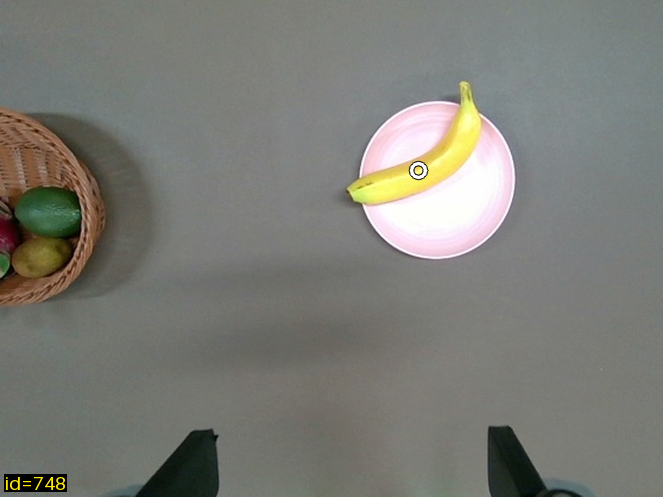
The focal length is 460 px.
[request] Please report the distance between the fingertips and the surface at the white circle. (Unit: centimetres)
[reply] Approximately 43.9 centimeters.
